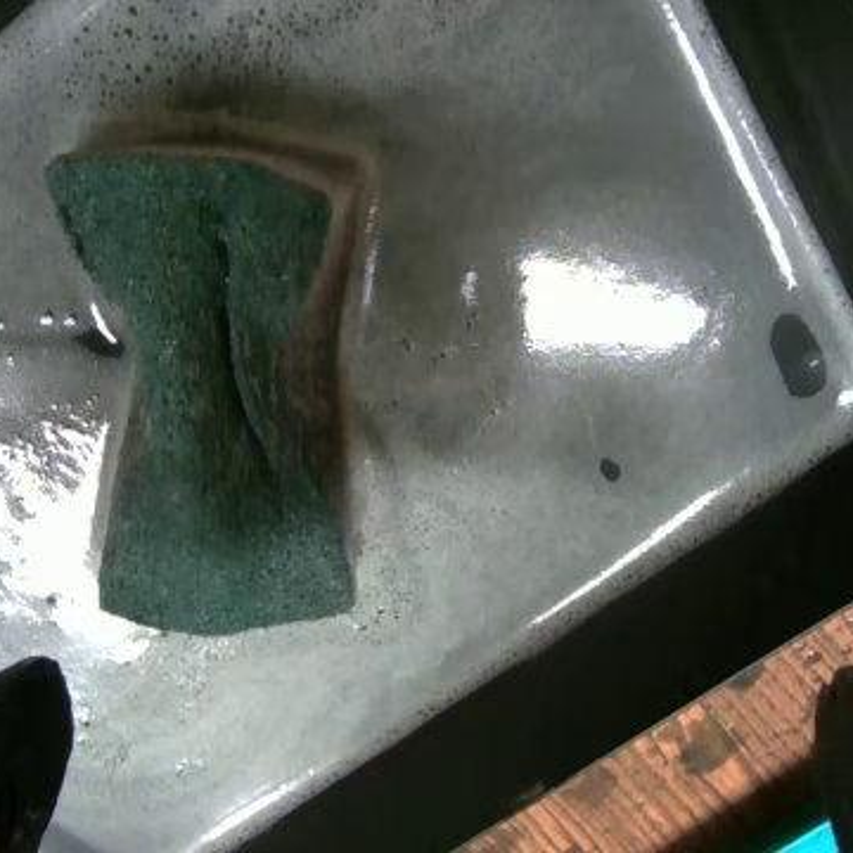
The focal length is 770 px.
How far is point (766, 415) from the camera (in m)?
0.178
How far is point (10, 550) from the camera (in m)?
0.172
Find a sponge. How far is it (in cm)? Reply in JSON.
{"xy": [212, 238], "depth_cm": 12.6}
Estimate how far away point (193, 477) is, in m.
0.142
